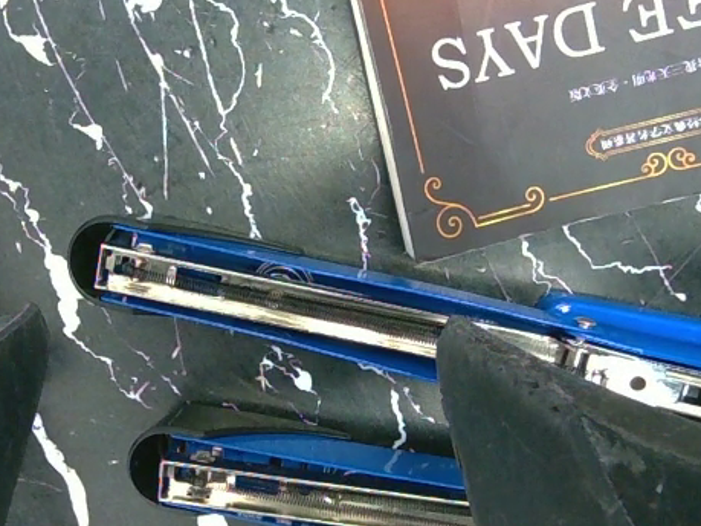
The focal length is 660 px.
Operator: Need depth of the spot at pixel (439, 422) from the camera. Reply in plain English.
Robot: About 21.5 centimetres from the camera.
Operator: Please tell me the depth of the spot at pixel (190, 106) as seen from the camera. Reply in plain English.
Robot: About 20.1 centimetres from the camera.
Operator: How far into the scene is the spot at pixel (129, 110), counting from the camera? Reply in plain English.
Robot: 20.2 centimetres or so.
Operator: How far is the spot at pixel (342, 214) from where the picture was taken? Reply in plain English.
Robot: Estimated at 20.5 centimetres.
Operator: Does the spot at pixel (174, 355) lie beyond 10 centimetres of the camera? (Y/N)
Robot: Y
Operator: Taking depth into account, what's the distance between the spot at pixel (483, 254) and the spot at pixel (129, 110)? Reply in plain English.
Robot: The distance is about 11.8 centimetres.
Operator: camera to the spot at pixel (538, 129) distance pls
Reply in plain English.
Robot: The camera is 18.6 centimetres from the spot at pixel (538, 129).
